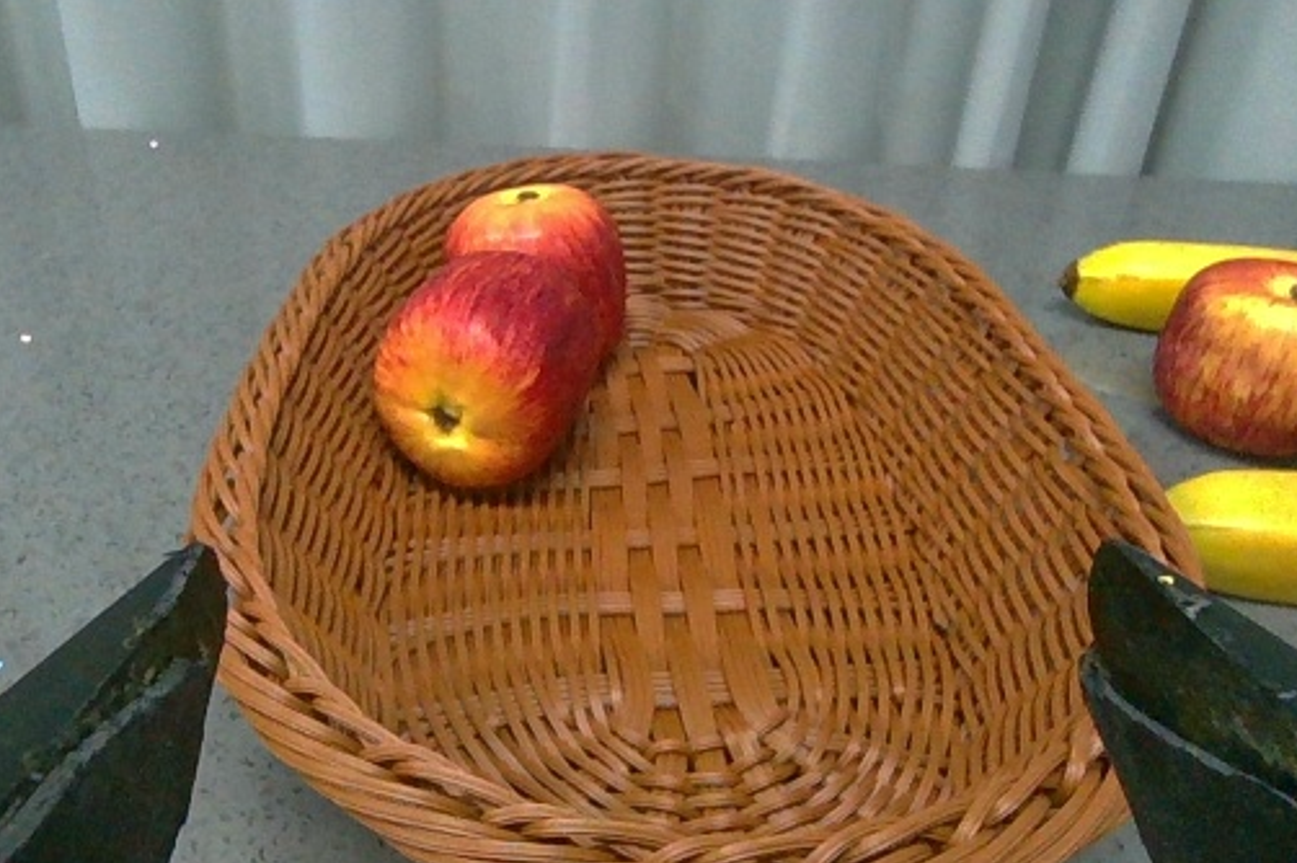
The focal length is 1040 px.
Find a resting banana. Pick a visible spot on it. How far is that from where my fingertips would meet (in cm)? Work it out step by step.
Where the fingertips would meet: pixel (637, 560), depth ≈ 10.2 cm
Resting banana: pixel (1285, 536), depth ≈ 30.2 cm
Ahead = object depth − fingertip depth = 30.2 − 10.2 = 20.0 cm
Right of the fingertips ≈ 20.9 cm
Down from the fingertips ≈ 3.6 cm
Distance = √(ahead² + right² + down²) = √(20.0² + 20.9² + 3.6²) = 29.2 cm
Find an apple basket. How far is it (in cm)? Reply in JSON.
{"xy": [716, 683], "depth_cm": 26.5}
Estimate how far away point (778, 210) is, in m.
0.428
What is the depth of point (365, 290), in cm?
37.0
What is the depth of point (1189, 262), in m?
0.452
